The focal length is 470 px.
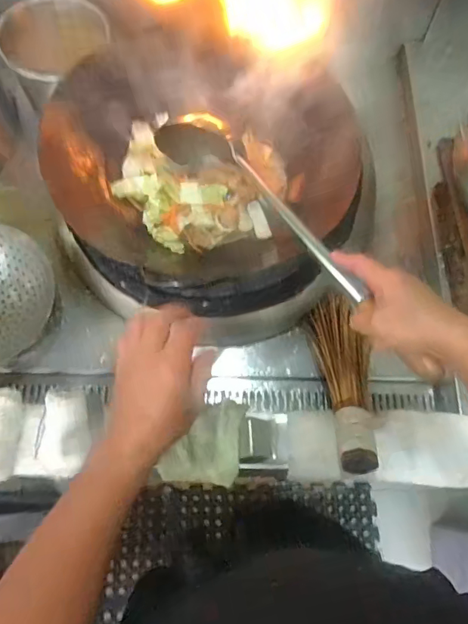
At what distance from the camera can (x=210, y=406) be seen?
66.9 centimetres

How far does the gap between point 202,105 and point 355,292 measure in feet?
1.431

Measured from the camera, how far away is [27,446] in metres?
0.652

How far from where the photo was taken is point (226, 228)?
2.272 feet

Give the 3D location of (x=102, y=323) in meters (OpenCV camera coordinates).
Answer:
(-0.219, 0.019, 0.795)

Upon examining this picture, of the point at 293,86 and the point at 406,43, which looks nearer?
the point at 293,86

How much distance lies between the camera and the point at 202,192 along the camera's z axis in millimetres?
709

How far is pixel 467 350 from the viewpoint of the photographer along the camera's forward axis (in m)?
0.412

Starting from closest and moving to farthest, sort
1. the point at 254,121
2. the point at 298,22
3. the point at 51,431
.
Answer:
the point at 51,431
the point at 298,22
the point at 254,121

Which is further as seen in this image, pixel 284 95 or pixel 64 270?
pixel 64 270

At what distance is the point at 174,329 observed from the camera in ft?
1.531

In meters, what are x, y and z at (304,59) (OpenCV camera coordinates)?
(0.105, -0.372, 0.703)

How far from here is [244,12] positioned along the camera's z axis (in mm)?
701

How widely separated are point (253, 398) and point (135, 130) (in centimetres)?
46.0

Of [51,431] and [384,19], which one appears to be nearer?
[51,431]

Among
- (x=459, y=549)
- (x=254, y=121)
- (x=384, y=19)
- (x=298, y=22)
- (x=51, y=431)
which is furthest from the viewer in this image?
(x=459, y=549)

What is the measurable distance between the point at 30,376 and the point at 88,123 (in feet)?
1.319

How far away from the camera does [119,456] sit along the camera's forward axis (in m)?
0.402

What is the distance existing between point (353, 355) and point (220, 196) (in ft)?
1.007

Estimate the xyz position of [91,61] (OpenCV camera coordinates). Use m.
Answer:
(-0.211, -0.371, 0.718)

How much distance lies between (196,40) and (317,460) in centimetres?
64.1

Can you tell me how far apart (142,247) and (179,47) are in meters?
0.319

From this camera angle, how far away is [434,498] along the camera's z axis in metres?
1.257
